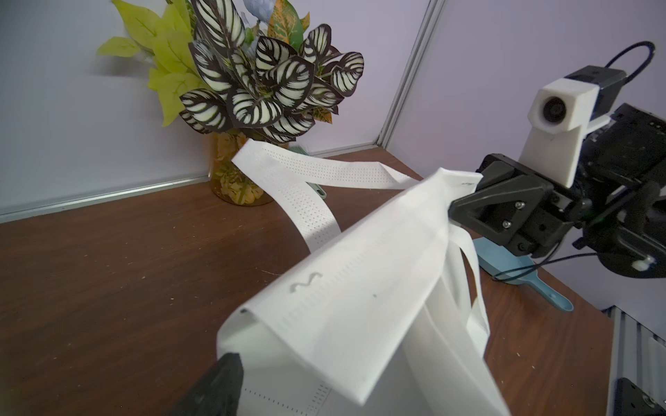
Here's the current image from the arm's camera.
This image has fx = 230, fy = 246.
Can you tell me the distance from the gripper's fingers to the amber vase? 39.8 centimeters in a straight line.
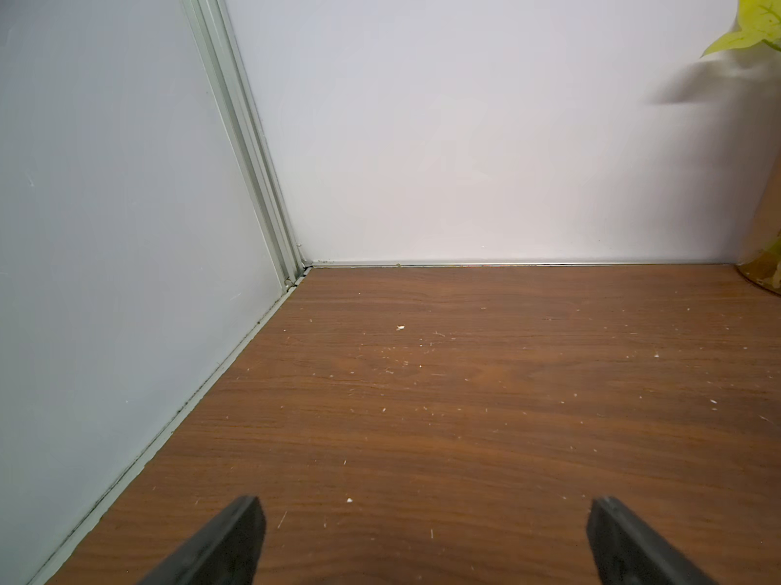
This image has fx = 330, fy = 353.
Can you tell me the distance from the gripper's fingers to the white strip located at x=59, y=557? 28.0 centimeters in a straight line.
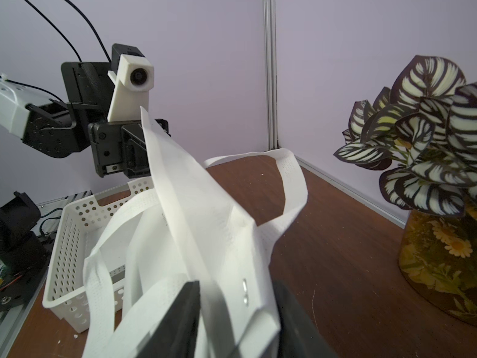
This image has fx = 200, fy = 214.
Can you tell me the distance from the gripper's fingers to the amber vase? 32.5 centimeters in a straight line.
